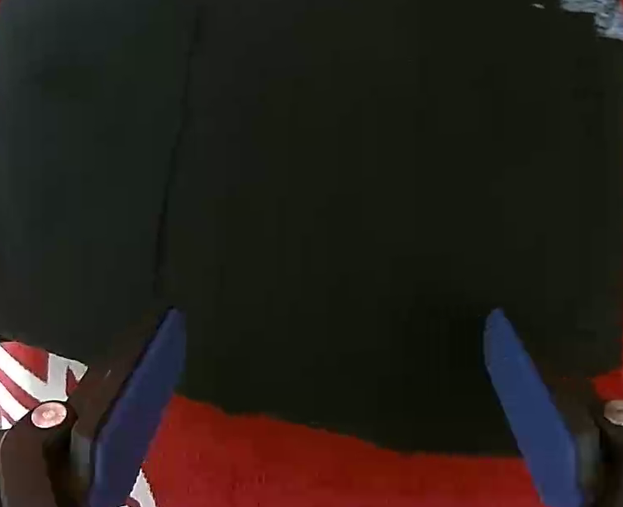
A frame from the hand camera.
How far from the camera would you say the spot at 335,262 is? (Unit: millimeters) 141 millimeters
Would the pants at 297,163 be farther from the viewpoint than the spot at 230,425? nope
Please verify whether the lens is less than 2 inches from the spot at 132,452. nope
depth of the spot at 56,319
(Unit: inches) 6.8 inches
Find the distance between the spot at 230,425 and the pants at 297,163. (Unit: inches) 5.1 inches
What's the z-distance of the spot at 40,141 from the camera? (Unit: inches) 6.7 inches
